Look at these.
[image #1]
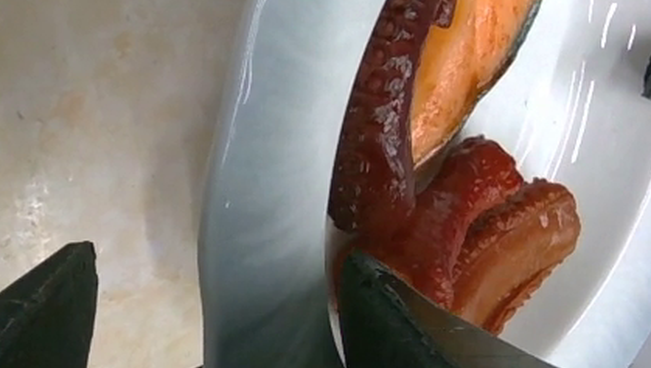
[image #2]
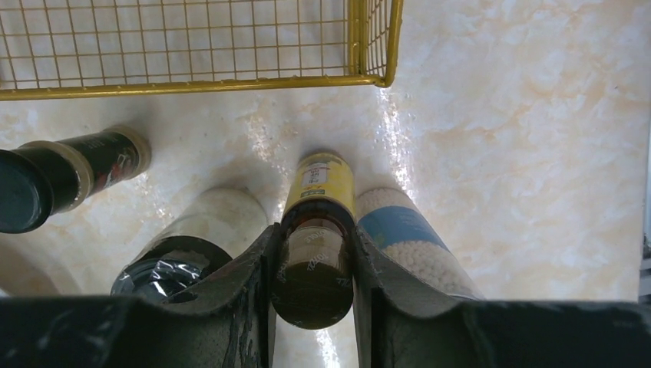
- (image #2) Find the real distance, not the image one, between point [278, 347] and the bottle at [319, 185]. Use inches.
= 8.4
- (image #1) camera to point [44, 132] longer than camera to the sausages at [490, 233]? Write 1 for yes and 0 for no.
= 1
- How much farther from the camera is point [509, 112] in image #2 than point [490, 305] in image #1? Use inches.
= 2.3
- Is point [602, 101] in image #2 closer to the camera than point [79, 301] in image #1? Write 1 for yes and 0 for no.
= 0
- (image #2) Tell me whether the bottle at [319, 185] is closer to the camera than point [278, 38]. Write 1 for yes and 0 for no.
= 1
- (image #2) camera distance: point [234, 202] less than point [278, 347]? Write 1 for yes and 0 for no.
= 1
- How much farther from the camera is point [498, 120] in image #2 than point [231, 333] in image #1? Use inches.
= 5.8
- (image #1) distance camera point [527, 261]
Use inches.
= 7.7
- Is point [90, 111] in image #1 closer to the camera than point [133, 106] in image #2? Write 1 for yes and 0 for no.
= 0
